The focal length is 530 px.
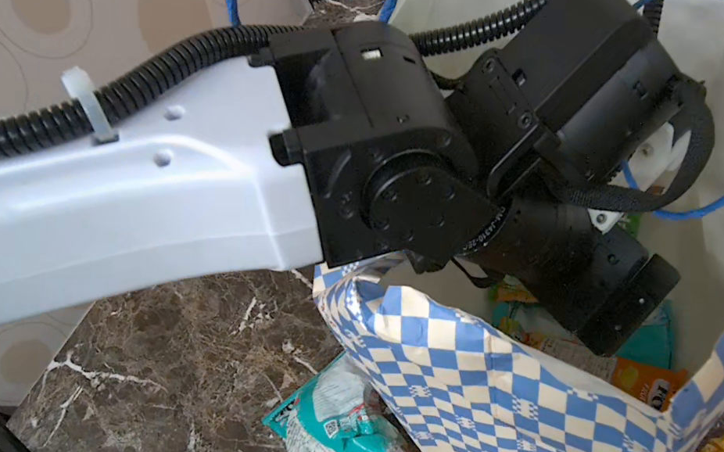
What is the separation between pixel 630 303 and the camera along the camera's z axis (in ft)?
0.972

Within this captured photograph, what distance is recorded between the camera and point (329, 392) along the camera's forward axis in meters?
0.435

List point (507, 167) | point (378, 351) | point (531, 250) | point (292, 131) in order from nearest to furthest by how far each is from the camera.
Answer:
point (292, 131) < point (507, 167) < point (378, 351) < point (531, 250)

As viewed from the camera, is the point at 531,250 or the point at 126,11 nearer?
the point at 531,250

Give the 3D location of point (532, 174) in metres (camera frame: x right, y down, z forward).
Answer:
(0.076, -0.020, 0.229)

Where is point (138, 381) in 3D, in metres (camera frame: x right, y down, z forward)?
(-0.246, 0.166, 0.612)

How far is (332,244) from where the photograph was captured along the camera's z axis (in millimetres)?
201

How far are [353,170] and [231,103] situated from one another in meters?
0.050

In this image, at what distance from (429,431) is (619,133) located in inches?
6.69

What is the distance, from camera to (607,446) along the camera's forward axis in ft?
0.703

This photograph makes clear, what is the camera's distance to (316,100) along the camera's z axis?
0.208m

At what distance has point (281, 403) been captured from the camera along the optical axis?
0.520 meters

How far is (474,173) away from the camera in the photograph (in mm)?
200

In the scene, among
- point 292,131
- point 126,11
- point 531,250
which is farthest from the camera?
point 126,11

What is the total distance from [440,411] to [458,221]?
99mm

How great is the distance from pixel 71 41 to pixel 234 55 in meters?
0.574

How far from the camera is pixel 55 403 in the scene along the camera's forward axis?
64.5 cm

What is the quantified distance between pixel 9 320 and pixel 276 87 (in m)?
0.119

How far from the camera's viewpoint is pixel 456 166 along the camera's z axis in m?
0.196

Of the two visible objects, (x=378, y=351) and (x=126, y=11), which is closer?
(x=378, y=351)

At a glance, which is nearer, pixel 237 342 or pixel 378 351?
pixel 378 351

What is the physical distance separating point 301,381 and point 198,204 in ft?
1.211

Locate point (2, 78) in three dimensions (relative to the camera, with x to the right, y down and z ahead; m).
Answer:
(-0.378, -0.138, 0.660)
